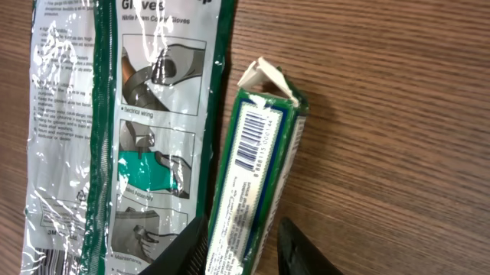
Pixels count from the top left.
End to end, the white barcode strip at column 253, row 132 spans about 2 centimeters.
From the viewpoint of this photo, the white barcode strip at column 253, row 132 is 10 centimeters away.
